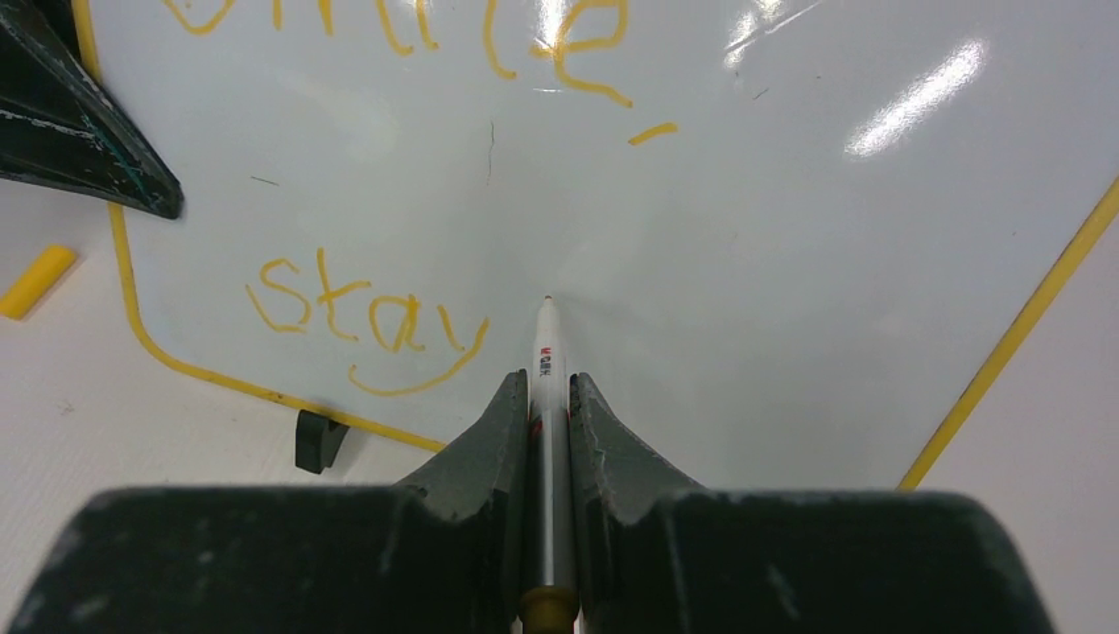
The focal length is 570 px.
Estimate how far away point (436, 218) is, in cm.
22.1
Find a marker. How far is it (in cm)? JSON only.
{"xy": [549, 600], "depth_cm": 8.1}
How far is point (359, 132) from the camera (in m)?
0.212
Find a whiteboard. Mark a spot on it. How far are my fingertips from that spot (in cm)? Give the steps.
Where the fingertips would meet: at (550, 383), depth: about 15.0 cm
Whiteboard: at (787, 181), depth: about 19.3 cm
Forward = object depth - fingertip depth = 19.3 - 15.0 = 4.3 cm
Right of the fingertips: about 8.0 cm
Down from the fingertips: about -6.3 cm
Straight-line distance = sqrt(forward^2 + right^2 + down^2) = sqrt(4.3^2 + 8.0^2 + (-6.3)^2) = 11.1 cm
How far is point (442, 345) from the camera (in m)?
0.246
